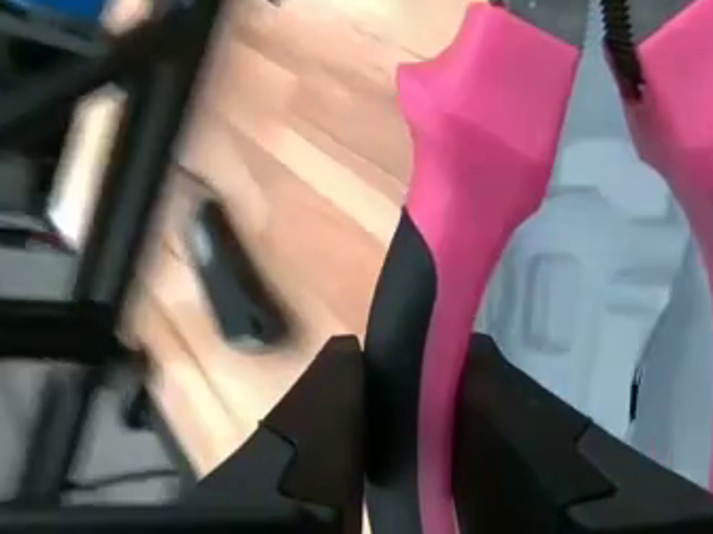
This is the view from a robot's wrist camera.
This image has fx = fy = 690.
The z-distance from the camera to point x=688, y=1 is 8.4 cm.
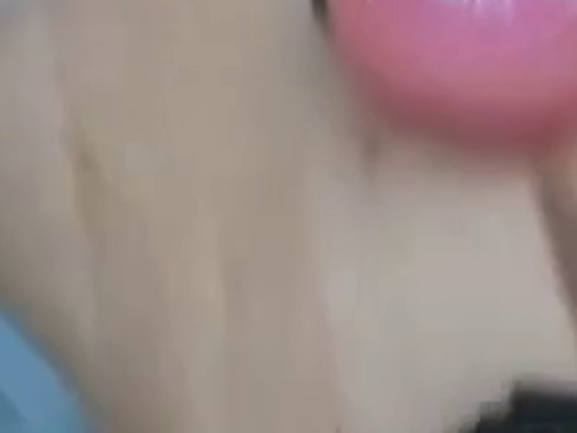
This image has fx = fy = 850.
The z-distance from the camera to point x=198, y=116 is 17.5 cm.
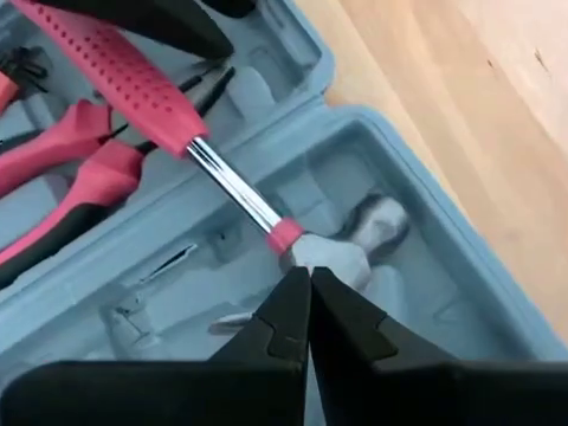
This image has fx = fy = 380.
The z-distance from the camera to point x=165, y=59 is 16.2 cm.
